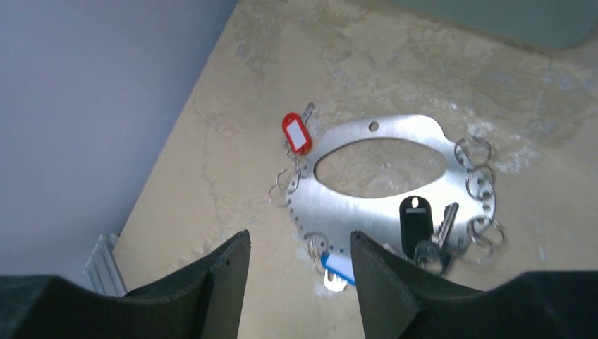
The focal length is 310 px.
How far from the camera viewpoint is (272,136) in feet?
1.09

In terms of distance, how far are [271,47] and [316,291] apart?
268 mm

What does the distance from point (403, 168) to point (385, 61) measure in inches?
3.83

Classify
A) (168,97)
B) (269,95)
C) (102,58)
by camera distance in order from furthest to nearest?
(168,97) > (102,58) > (269,95)

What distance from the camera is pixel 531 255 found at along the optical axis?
18.8cm

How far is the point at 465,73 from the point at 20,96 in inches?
18.17

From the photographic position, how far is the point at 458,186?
218 millimetres

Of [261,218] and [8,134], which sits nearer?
[261,218]

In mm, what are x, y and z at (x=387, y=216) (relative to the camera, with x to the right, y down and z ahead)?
(66, 34, 244)

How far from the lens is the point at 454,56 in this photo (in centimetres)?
23.3

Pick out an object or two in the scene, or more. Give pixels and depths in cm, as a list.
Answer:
- black-tagged key [416, 215]: 22.8 cm
- red-tagged key [297, 134]: 30.6 cm
- blue-tagged key [340, 267]: 25.6 cm
- silver key [446, 219]: 21.9 cm

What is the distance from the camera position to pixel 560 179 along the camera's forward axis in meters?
0.18

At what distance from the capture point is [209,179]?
382 millimetres

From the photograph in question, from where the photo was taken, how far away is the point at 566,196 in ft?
0.60

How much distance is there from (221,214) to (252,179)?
0.203 feet

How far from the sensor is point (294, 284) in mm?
285

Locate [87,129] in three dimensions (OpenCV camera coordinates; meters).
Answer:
(-0.292, -0.059, 0.407)

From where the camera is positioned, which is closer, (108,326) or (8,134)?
(108,326)
